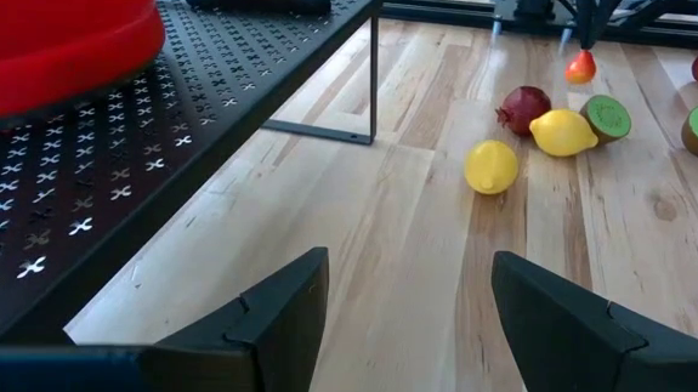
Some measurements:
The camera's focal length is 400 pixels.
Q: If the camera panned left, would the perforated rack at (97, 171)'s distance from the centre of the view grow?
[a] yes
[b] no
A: [b] no
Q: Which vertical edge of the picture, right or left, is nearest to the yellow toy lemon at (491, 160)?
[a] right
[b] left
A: [a] right
